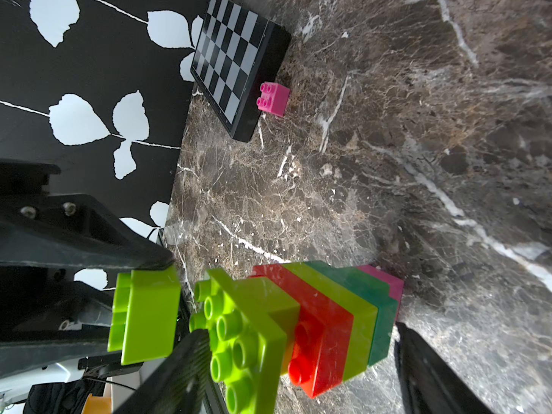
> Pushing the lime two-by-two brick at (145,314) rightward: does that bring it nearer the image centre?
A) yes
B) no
A
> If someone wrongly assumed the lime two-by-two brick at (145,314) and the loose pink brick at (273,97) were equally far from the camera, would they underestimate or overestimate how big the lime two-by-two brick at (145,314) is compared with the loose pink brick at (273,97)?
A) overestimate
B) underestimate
A
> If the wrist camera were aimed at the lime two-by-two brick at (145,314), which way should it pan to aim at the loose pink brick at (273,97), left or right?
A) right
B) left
A
